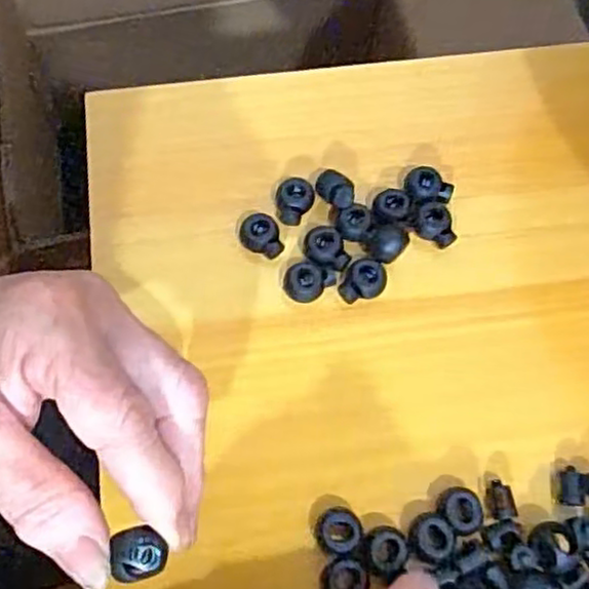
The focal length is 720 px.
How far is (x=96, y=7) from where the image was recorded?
2.386ft

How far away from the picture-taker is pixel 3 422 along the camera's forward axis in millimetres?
203

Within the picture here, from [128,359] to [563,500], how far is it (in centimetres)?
18.7

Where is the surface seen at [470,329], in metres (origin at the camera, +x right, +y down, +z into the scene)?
(0.077, 0.015, 0.322)

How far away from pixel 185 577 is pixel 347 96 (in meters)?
0.233

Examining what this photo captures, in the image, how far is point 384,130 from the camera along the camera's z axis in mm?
354

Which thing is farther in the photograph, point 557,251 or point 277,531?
point 557,251

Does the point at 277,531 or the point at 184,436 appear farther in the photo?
the point at 277,531

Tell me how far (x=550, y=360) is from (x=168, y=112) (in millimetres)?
213

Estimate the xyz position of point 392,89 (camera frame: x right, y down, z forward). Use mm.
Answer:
(50, -105, 362)

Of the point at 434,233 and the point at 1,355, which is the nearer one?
the point at 1,355

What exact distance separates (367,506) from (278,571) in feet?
0.140

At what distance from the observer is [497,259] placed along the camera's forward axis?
33.5 cm

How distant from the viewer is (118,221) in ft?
1.076

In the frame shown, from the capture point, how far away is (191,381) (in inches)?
8.90

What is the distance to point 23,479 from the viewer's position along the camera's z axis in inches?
7.98

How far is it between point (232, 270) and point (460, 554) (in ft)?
0.485

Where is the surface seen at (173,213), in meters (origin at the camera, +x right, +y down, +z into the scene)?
(-0.057, -0.038, 0.332)

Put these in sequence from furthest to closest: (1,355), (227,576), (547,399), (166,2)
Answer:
1. (166,2)
2. (547,399)
3. (227,576)
4. (1,355)

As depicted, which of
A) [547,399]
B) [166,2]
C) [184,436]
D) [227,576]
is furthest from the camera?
[166,2]

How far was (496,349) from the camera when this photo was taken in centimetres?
31.9

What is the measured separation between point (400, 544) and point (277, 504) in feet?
0.162

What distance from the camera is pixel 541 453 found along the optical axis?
30.5 cm
